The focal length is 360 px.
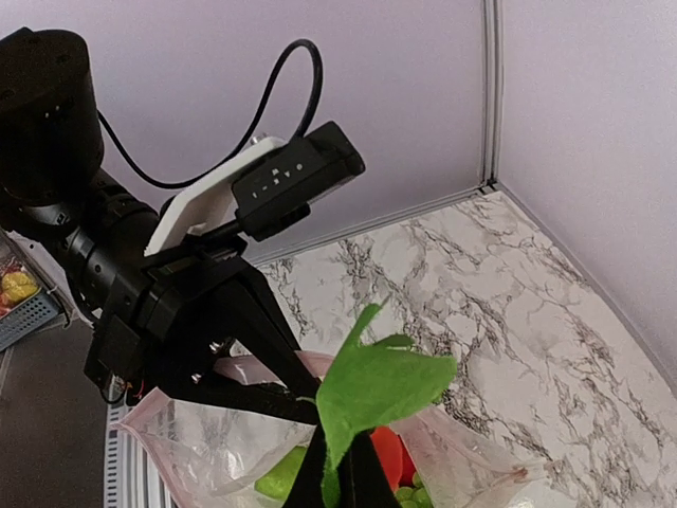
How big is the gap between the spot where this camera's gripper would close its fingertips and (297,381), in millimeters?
68

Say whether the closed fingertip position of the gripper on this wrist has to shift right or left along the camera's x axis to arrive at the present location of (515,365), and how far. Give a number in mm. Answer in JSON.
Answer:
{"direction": "right", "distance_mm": 256}

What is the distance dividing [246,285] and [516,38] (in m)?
0.659

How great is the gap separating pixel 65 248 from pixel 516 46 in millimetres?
719

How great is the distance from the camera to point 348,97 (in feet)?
1.949

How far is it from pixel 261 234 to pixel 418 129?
614mm

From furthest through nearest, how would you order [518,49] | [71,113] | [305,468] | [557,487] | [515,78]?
[515,78] > [518,49] > [557,487] > [71,113] > [305,468]

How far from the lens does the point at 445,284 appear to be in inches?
22.55

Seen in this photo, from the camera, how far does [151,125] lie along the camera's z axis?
535 mm

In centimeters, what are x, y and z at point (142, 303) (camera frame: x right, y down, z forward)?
(-6.8, 1.9, 11.9)

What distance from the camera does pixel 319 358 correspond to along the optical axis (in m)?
0.165

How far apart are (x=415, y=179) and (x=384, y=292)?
286 mm

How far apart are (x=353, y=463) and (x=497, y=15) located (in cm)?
74.5

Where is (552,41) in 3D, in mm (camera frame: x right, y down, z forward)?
(361, -338, 445)

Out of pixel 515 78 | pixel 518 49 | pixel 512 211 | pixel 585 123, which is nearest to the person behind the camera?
pixel 585 123

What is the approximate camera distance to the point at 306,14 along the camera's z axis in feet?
1.626

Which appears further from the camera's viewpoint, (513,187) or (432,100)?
(513,187)

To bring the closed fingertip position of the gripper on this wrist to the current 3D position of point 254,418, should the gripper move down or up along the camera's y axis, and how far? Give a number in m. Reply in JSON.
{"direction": "down", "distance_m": 0.176}

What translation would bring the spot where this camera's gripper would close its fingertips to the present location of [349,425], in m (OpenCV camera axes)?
(0.003, -0.012, -0.018)

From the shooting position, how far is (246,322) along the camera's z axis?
14.9 centimetres

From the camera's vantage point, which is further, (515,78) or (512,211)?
(512,211)

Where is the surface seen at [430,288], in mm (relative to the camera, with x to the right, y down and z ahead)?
(163, 61, 575)

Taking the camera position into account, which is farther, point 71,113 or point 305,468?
point 71,113

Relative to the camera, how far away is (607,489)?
0.284 m

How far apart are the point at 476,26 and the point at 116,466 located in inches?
38.84

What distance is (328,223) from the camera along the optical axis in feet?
2.484

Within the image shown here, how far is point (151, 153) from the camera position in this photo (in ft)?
1.852
